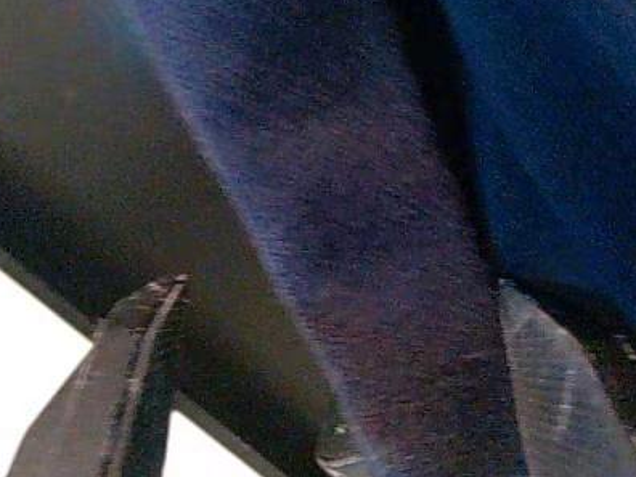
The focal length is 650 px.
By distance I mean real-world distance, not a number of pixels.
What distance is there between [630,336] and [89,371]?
67 mm

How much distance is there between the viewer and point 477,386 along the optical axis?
11.2 cm

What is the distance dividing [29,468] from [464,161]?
0.238 ft

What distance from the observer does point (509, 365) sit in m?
0.101

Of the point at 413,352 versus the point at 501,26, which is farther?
the point at 413,352

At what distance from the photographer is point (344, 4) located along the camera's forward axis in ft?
0.296

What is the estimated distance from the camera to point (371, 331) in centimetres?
11.0

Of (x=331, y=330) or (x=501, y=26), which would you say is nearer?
(x=501, y=26)

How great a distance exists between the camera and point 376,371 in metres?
0.111

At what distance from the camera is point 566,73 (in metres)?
0.080

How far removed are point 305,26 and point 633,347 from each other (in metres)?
0.059

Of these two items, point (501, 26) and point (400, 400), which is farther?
point (400, 400)

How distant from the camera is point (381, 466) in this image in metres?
0.119

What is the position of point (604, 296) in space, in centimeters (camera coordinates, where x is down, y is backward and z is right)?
(0.8, -9.1, 3.9)

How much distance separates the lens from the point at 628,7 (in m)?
0.072

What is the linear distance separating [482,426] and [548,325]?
35 mm

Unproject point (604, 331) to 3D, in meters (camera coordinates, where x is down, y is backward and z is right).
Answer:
(0.011, -0.083, 0.035)

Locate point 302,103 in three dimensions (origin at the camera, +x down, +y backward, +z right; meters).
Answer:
(-0.020, -0.095, -0.002)

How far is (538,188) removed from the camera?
97 mm

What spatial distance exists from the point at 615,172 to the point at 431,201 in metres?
0.027

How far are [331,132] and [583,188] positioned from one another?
3.6cm
